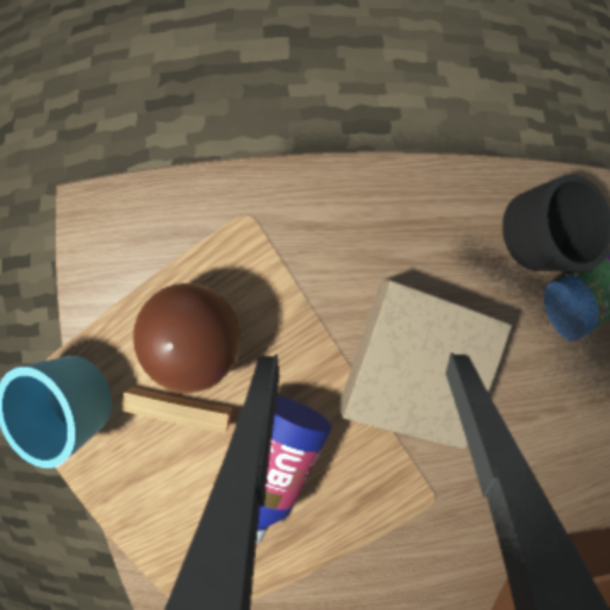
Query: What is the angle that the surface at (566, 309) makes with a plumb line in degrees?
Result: 0
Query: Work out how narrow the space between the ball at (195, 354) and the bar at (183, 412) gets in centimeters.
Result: 1.9
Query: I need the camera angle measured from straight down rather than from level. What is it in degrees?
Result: 3
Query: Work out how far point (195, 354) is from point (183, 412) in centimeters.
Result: 7.2
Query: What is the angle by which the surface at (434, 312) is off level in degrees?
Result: 0
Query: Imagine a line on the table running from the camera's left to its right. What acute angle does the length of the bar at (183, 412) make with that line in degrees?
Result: 10
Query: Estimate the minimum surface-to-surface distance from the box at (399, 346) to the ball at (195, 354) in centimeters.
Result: 7.3
